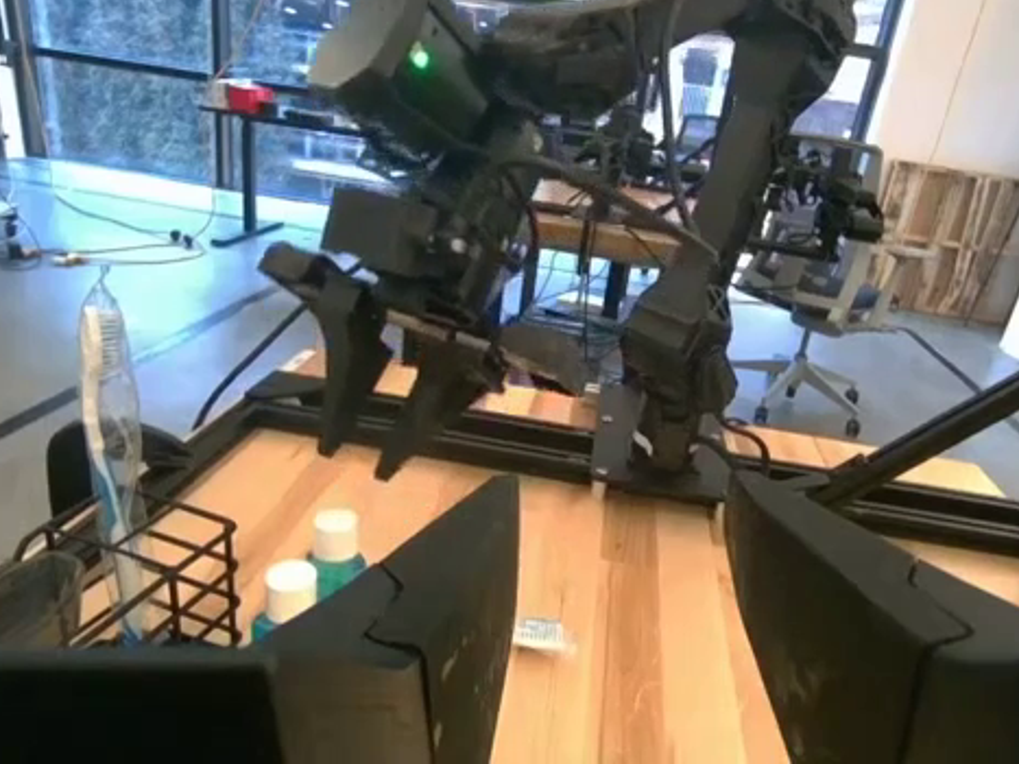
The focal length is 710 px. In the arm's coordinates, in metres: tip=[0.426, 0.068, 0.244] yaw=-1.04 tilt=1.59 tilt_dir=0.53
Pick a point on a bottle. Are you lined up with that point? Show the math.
Bottle: at (334, 557)
Going straight down, the gripper lands: below the image
Offset right in the image ≈ -0.109 m
Offset up in the image ≈ 0.219 m
Image right, in the arm's axes = (cos(yaw), sin(yaw)) = (cos(-1.04), sin(-1.04)) = (0.506, -0.862)
Image up, in the arm's axes = (-sin(yaw), cos(yaw)) = (0.862, 0.506)
Move = offset right × image right + offset up × image up = -0.109 × (0.506, -0.862) + 0.219 × (0.862, 0.506) = (0.134, 0.205) m
Goal = tip + move = (0.426, 0.068) + (0.134, 0.205) = (0.560, 0.273) m
Distance to move = √(0.134² + 0.205²) = 0.245 m
Lined up (within 0.02 m)? 0.245 ≥ 0.02, so no
